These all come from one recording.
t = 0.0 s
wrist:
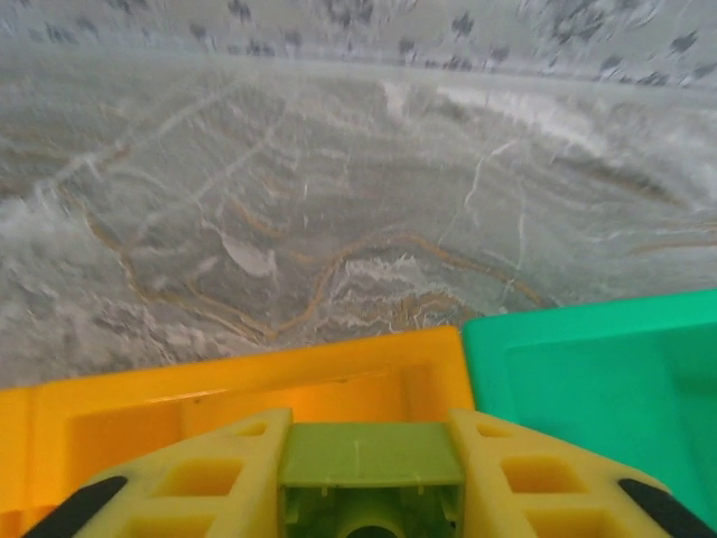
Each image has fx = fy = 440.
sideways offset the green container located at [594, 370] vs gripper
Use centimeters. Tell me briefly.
It's 10.2 cm right.
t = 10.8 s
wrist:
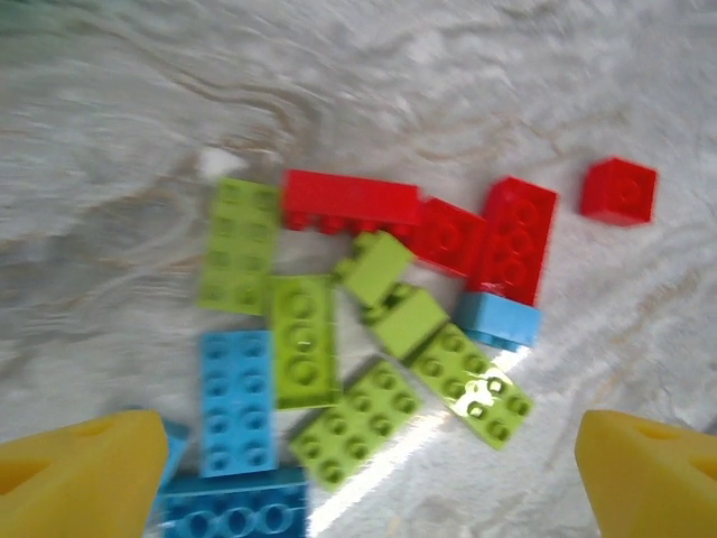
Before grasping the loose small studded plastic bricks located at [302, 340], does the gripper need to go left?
yes
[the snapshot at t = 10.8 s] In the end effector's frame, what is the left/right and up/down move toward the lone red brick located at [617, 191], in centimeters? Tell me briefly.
Shift it 13.7 cm right and 0.7 cm up.
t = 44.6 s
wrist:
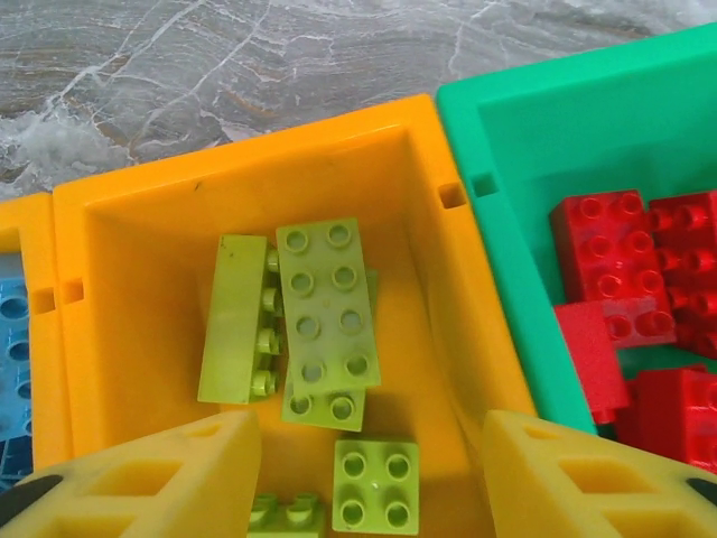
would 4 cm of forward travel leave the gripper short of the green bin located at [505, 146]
yes
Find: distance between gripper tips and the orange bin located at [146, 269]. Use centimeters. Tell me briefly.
Close to 10.5 cm.
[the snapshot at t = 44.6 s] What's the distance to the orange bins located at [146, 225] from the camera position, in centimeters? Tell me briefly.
It's 14.6 cm away.
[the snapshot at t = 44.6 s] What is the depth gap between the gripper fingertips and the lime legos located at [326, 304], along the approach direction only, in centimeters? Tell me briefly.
About 7.3 cm along the axis.
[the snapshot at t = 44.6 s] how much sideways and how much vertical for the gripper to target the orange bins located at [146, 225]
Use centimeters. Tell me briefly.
Move the gripper 7.5 cm left and 2.2 cm up.
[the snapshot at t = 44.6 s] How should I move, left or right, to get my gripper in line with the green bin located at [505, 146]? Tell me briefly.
I'm going with right.
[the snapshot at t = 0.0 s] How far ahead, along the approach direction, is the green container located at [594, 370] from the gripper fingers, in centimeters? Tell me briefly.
Approximately 9.1 cm.
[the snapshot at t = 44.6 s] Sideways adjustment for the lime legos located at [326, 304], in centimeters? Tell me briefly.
Looks like 1.6 cm left.
